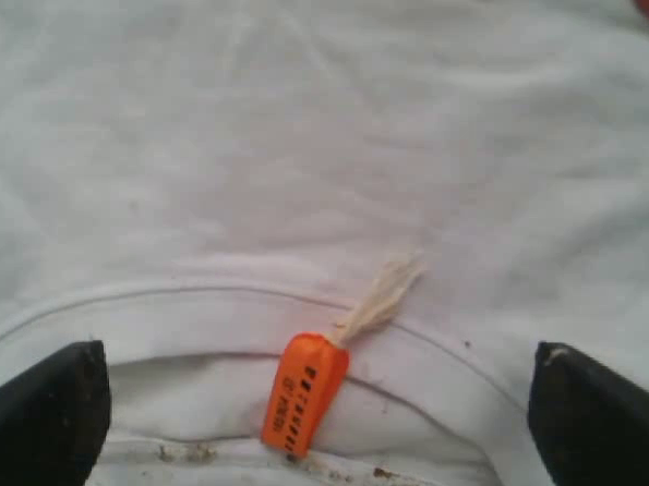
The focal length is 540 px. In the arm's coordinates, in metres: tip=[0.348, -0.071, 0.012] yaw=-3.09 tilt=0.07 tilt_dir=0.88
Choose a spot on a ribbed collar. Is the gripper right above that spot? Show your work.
Ribbed collar: at (190, 311)
Where the gripper would land: (327, 333)
Error right in the picture ~ -0.038 m
Error up in the picture ~ -0.002 m
Picture right, in the arm's axes = (cos(yaw), sin(yaw)) = (cos(-3.09), sin(-3.09)) = (-0.999, -0.052)
Picture up, in the arm's axes = (-sin(yaw), cos(yaw)) = (0.052, -0.999)
Move = error right * picture right + error up * picture up = -0.038 * (-0.999, -0.052) + (-0.002) * (0.052, -0.999) = (0.038, 0.004) m
New position = tip + move = (0.348, -0.071) + (0.038, 0.004) = (0.386, -0.067) m
Distance to move = sqrt(0.038**2 + 0.004**2) = 0.038 m
Lined up (within 0.02 m)? 0.038 >= 0.02, so no
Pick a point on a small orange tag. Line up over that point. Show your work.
Small orange tag: at (303, 393)
Where the gripper would land: (327, 333)
Error right in the picture ~ -0.006 m
Error up in the picture ~ -0.017 m
Picture right, in the arm's axes = (cos(yaw), sin(yaw)) = (cos(-3.09), sin(-3.09)) = (-0.999, -0.052)
Picture up, in the arm's axes = (-sin(yaw), cos(yaw)) = (0.052, -0.999)
Move = error right * picture right + error up * picture up = -0.006 * (-0.999, -0.052) + (-0.017) * (0.052, -0.999) = (0.005, 0.017) m
New position = tip + move = (0.348, -0.071) + (0.005, 0.017) = (0.353, -0.054) m
Distance to move = sqrt(0.005**2 + 0.017**2) = 0.018 m
Lined up already (within 0.02 m)? 0.018 < 0.02, so yes
